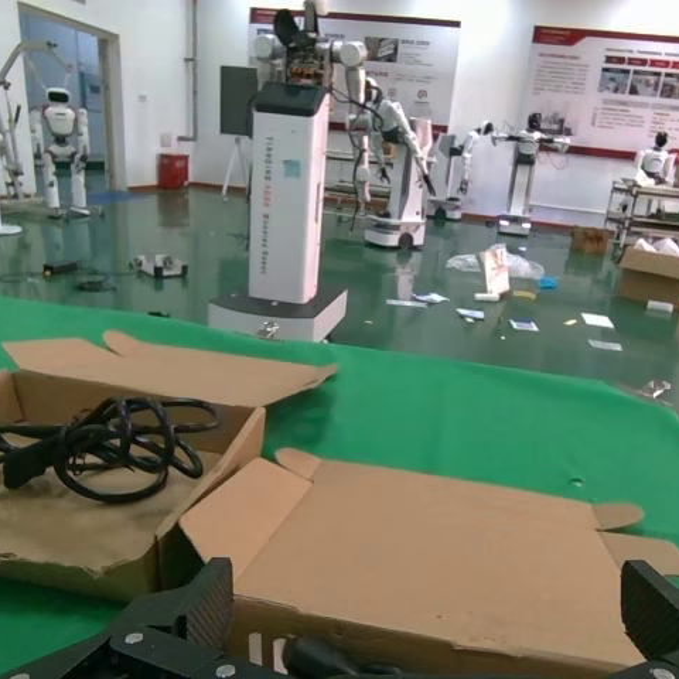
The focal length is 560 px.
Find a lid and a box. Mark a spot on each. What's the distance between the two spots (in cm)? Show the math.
Lid: at (85, 357), depth ≈ 60.7 cm
Box: at (37, 534), depth ≈ 38.5 cm
Difference across the image ≈ 14.6 cm
Depth difference = 60.7 - 38.5 = 22.2 cm
Straight-line distance = √(difference across the image² + depth difference²) = √(14.6² + 22.2²) = 26.6 cm
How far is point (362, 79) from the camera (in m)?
2.66
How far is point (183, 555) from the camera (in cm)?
34.8
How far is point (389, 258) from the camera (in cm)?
517.5
